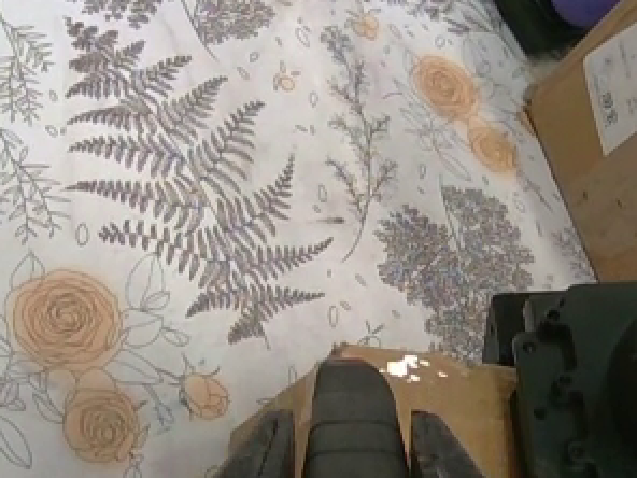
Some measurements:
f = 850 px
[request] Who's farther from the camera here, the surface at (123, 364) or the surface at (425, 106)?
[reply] The surface at (425, 106).
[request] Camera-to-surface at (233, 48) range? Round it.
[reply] Approx. 16in.
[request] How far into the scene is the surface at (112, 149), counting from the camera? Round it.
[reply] Approx. 14in.
